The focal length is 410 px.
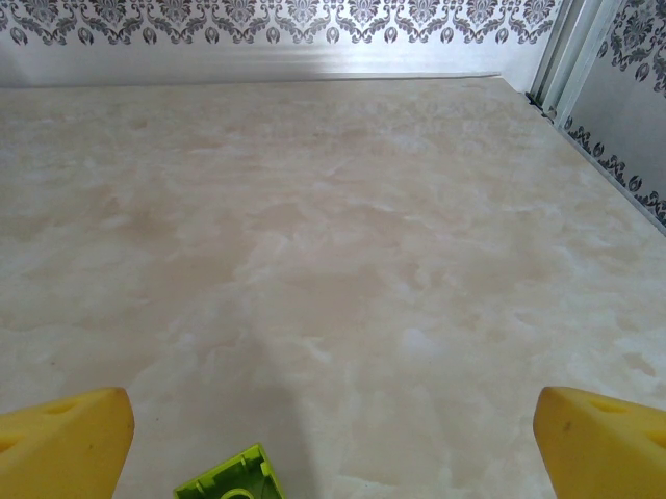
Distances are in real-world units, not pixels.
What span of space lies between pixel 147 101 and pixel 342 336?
0.316m

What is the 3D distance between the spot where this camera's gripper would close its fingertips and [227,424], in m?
0.100

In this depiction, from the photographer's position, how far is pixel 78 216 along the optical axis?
265 millimetres

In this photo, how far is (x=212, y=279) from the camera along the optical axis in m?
0.231

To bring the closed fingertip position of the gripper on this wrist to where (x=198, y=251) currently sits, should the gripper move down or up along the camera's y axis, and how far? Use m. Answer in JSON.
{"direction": "up", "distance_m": 0.037}

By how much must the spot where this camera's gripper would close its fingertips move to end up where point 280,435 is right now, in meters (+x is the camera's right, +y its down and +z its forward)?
(-0.023, 0.041, 0.078)

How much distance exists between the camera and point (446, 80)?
1.444 feet

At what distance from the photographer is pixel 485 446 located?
6.69 inches

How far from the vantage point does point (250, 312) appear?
0.216m

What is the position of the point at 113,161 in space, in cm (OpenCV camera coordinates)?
(-16.8, -7.1, 31.2)

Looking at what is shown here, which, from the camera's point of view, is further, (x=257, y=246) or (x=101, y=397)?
(x=257, y=246)

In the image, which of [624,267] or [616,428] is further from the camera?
[624,267]

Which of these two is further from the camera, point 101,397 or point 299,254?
point 299,254

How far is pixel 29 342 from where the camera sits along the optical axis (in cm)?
19.8

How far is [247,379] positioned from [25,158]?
0.267m

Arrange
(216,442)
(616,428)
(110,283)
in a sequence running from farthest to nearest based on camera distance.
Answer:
1. (110,283)
2. (216,442)
3. (616,428)

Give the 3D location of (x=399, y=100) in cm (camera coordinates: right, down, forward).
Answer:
(6.5, -15.1, 40.2)

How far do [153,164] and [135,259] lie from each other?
10.2 centimetres

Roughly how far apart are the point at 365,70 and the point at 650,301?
0.340 m

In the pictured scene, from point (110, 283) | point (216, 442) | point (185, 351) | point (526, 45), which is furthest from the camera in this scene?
point (526, 45)

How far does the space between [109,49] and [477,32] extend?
372 mm

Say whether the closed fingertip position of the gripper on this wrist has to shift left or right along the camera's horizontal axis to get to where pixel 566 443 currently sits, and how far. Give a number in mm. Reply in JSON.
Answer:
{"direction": "right", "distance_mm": 47}

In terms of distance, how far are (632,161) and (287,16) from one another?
355 millimetres

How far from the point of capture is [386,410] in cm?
18.0

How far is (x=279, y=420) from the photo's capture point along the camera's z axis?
0.175 metres

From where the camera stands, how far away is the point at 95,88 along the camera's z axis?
40.0cm

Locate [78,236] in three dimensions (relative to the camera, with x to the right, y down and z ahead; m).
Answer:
(-0.158, -0.011, 0.252)
